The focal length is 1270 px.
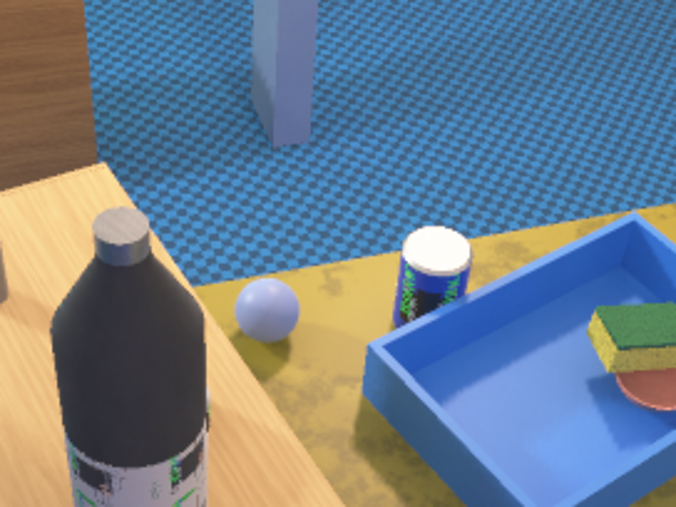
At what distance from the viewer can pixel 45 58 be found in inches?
100.66

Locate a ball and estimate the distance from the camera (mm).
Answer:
[267,309], 1298 mm

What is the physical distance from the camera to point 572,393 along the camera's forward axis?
1.314 m

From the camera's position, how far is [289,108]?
2.923 meters

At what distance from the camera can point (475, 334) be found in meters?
1.352

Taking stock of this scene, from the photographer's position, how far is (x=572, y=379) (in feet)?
4.362

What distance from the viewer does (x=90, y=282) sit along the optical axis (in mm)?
702

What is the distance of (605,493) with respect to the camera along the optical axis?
3.776ft

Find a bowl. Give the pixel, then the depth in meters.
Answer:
[662,388], 1.322 meters
